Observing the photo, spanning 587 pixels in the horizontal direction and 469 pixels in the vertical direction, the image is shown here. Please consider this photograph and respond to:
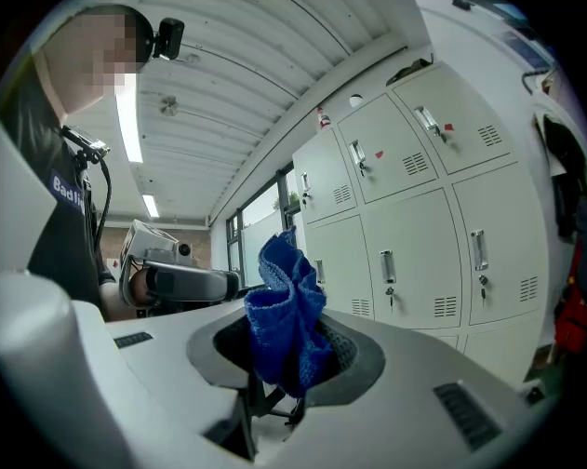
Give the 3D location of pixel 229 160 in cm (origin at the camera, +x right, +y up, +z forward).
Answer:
(-104.2, 120.2, 200.5)

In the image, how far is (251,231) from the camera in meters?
2.850

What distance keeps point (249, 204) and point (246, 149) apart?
1.327 metres

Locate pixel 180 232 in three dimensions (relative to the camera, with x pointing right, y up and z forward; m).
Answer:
(-3.467, 0.061, 3.644)

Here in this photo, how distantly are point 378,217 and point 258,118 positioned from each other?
5.836 ft

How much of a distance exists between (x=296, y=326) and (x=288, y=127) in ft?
6.122

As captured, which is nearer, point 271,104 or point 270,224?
point 271,104

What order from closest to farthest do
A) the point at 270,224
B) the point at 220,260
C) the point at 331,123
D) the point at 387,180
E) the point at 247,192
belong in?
1. the point at 387,180
2. the point at 331,123
3. the point at 270,224
4. the point at 247,192
5. the point at 220,260

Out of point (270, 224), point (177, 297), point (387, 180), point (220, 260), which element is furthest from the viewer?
point (220, 260)

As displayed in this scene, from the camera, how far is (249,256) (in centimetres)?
290.8

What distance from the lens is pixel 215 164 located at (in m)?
1.996

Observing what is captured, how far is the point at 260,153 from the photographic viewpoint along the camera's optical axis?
5.784 ft

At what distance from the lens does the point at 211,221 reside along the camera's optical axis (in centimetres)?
392.4

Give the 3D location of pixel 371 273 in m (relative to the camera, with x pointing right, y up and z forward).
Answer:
(0.279, -0.139, 0.458)

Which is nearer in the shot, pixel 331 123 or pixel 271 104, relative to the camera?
pixel 331 123

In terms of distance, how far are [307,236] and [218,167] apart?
2.262 m

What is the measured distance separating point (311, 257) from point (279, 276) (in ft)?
1.922

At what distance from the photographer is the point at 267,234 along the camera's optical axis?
2.398 m

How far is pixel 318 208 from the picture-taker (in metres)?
0.641

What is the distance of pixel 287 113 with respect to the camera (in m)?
1.332

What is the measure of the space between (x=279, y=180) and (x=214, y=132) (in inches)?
44.65

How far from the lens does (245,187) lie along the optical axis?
2517 millimetres

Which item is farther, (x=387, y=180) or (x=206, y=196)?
(x=206, y=196)
